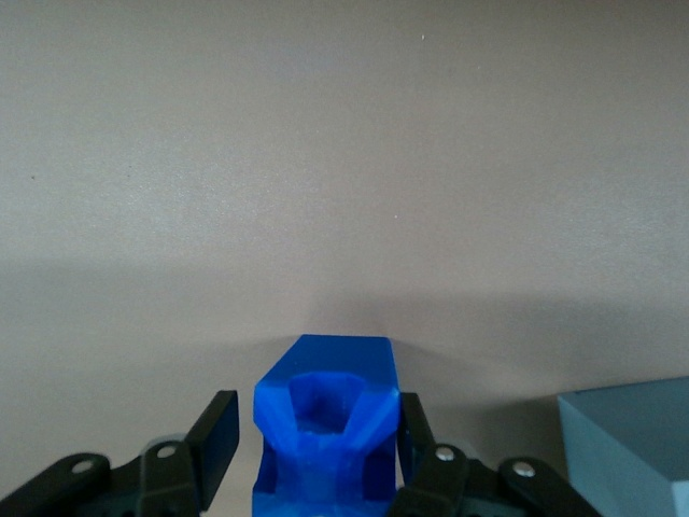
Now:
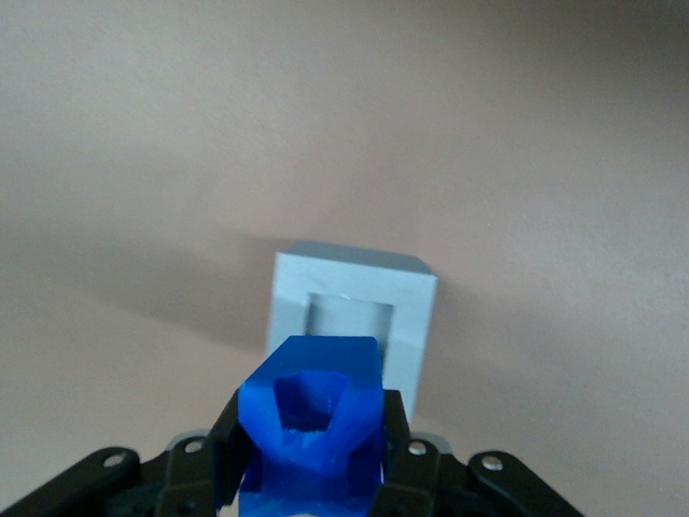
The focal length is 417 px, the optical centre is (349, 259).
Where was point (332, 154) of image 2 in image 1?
[581, 261]
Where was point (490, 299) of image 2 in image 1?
out of view
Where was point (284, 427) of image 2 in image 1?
moved
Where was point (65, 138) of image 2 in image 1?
[196, 348]
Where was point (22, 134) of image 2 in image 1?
[137, 359]
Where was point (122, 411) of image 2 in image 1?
out of view
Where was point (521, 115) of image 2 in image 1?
out of view
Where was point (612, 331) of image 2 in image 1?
out of view
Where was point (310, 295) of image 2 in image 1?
out of view
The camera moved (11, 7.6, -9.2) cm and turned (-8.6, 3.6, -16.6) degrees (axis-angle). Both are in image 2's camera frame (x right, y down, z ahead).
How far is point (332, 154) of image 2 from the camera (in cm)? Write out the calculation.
In image 1: (581, 261)
Lens distortion: small
Corrected for the turn = (581, 261) rotated by (8.6, -3.6, 16.6) degrees = (547, 261)
Disparity in x = 547 − 332 = 215 px
Pixels from centre = 547 − 349 = 198 px
Depth = (focal length × move right − pixels from centre × move ahead) ÷ disparity = (417 × 11 − 198 × (-9.2)) ÷ 215 = (4587 − (-1821.6)) ÷ 215 = 6408.6 ÷ 215 = 29.8 cm
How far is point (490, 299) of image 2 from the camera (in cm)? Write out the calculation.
In image 1: out of view, so can't triangulate
Depth ≈ 31.1 cm
